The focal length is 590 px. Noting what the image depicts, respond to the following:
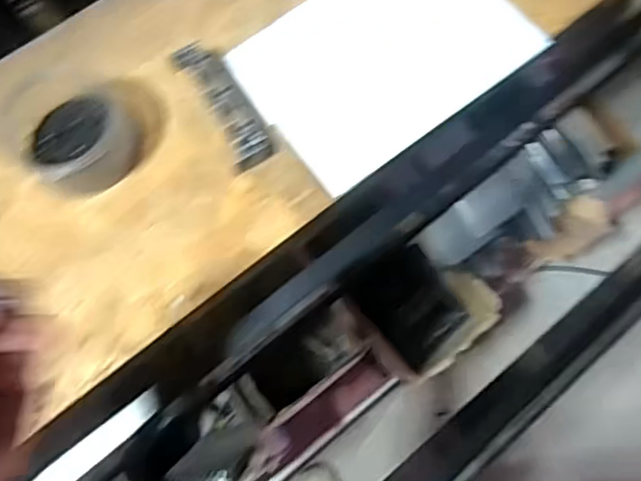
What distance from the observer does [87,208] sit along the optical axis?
616 millimetres

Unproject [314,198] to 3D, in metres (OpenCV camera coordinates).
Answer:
(-0.007, -0.047, 0.610)

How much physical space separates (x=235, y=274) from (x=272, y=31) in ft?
0.93

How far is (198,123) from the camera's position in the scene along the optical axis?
0.62m

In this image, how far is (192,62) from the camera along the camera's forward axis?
62.0 centimetres

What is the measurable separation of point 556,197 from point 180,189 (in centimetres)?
73.8

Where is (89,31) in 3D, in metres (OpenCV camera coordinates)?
(-0.265, -0.241, 0.649)

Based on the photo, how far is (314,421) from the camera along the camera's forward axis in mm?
1304

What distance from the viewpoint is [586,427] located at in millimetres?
1503

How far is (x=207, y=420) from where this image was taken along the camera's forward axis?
3.845 feet

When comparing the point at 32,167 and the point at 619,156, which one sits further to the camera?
the point at 619,156

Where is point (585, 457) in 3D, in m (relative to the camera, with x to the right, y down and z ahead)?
(0.621, 0.495, 1.492)

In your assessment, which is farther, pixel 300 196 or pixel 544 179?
pixel 544 179

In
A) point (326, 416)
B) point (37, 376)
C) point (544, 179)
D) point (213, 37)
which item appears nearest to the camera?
point (37, 376)

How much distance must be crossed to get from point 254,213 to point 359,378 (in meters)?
0.78

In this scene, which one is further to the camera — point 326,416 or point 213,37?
point 326,416

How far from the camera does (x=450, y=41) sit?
66.0 centimetres

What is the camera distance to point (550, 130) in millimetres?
1044

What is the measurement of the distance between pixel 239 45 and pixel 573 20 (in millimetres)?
392

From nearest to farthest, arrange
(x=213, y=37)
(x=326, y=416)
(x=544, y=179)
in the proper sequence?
(x=213, y=37) < (x=544, y=179) < (x=326, y=416)

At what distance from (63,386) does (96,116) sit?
0.27 meters

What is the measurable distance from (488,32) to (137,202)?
43.1cm

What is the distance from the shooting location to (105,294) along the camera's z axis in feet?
1.95
